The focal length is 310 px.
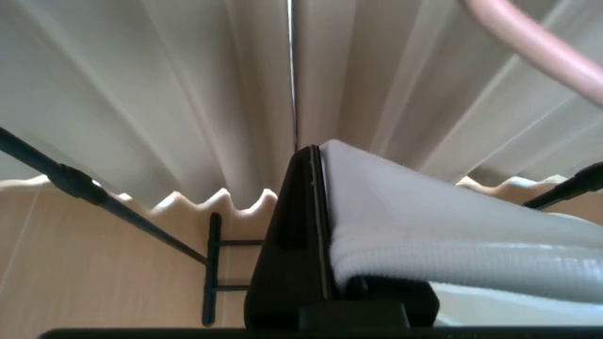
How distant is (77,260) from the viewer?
3.810ft

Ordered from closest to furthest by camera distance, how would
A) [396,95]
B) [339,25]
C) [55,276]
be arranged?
[339,25]
[396,95]
[55,276]

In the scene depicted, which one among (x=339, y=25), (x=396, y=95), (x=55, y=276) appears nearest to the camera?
(x=339, y=25)

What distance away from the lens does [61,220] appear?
124.2cm

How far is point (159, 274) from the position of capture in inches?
44.78

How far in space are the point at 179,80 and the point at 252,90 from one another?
15.4 centimetres

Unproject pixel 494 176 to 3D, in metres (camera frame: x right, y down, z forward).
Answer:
(0.624, 0.024, 0.969)

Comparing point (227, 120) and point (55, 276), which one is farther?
point (55, 276)

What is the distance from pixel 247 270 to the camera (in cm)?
114.9

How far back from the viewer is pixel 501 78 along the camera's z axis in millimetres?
606

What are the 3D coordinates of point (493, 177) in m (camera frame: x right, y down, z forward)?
(0.627, 0.027, 0.978)

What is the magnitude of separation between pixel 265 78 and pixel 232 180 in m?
0.48

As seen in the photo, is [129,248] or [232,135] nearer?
[232,135]

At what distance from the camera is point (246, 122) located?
0.79 m

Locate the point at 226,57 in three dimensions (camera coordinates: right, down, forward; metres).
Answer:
(-0.139, -0.215, 0.592)

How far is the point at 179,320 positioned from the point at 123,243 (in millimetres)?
389

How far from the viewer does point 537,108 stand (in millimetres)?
672

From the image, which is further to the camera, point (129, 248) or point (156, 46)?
point (129, 248)

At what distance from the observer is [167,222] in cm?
124.8

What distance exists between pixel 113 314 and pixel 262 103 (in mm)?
939

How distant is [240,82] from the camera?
0.66m

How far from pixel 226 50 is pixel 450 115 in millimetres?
520

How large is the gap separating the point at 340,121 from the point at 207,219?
0.75 m
